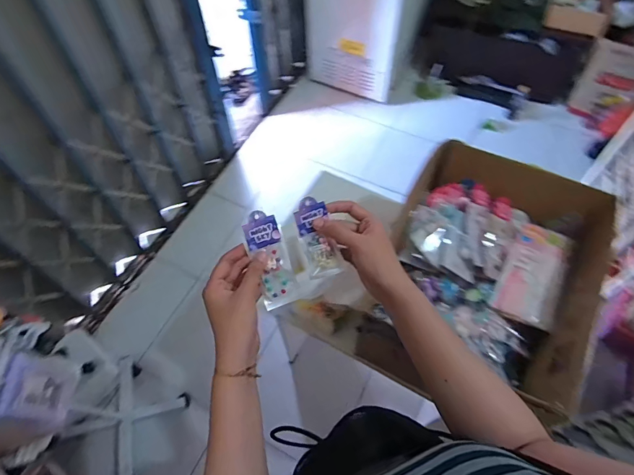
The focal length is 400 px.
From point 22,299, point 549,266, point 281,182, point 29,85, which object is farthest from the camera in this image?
point 281,182

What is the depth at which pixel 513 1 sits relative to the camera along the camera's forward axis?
186.7 cm

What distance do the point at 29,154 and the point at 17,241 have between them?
257 millimetres

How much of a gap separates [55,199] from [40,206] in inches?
1.79

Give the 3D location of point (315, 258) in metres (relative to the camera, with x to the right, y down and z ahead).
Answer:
(-0.002, 0.026, 0.500)

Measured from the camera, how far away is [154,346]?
1.477 metres

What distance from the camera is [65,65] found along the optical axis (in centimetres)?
108.8

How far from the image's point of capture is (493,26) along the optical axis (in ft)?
6.375

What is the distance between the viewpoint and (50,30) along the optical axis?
3.355 feet

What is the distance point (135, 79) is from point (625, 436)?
151.8 centimetres

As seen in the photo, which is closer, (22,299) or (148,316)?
(22,299)

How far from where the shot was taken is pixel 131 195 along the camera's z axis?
1491mm

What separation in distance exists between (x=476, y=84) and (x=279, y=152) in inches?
44.54

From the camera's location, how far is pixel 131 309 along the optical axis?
1664mm

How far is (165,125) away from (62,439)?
113.0cm

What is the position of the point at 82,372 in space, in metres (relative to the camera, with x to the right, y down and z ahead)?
(-0.752, 0.434, 1.294)

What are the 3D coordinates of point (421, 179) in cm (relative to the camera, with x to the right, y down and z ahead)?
(20.7, -11.5, 80.1)

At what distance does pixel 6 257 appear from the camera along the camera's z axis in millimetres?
1119

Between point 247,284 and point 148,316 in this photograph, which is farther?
point 148,316

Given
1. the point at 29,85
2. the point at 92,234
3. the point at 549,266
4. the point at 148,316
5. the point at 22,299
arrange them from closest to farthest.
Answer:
1. the point at 549,266
2. the point at 29,85
3. the point at 22,299
4. the point at 92,234
5. the point at 148,316

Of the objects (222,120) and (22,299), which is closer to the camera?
(22,299)

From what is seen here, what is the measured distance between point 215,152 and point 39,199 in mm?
878

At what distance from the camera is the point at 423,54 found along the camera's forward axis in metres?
2.175
